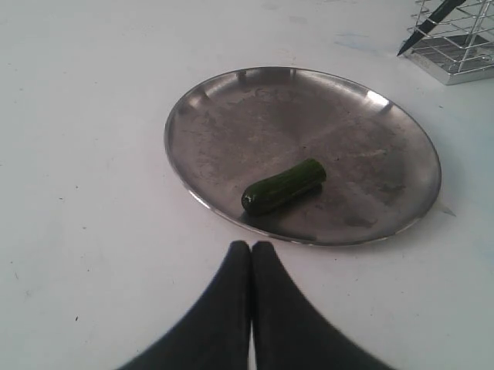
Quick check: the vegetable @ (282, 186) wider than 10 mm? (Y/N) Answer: Y
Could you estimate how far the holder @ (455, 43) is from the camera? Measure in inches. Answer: 23.3 in
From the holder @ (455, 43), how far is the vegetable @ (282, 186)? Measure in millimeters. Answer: 455 mm
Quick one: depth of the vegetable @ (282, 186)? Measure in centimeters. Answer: 31.3 cm
